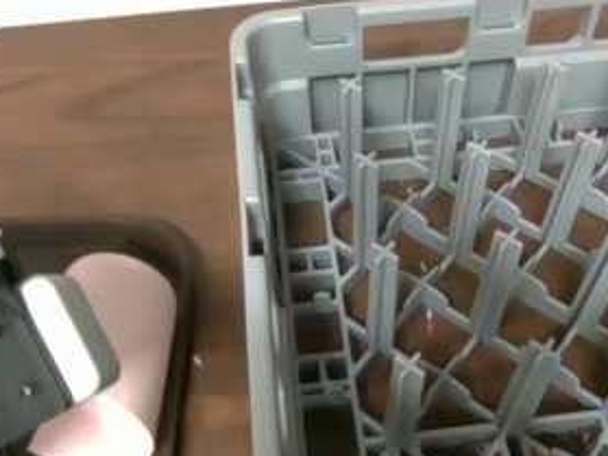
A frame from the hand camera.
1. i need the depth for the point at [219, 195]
44.3 centimetres.
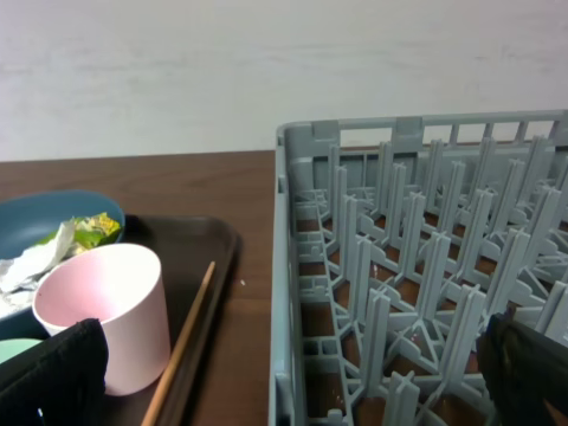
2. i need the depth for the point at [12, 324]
27.6 centimetres.
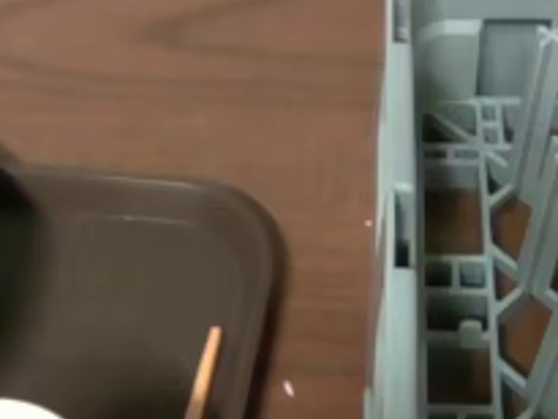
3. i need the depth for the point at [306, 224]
39.2 centimetres.
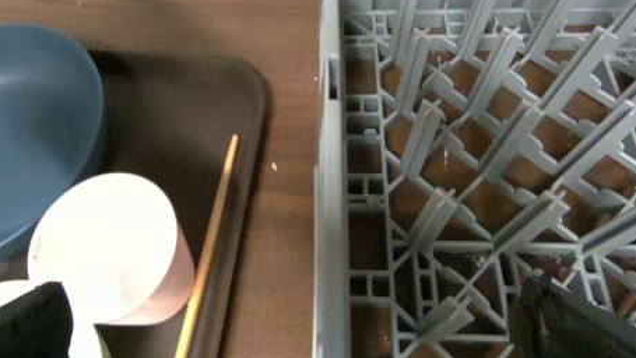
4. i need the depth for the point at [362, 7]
37.4 centimetres.
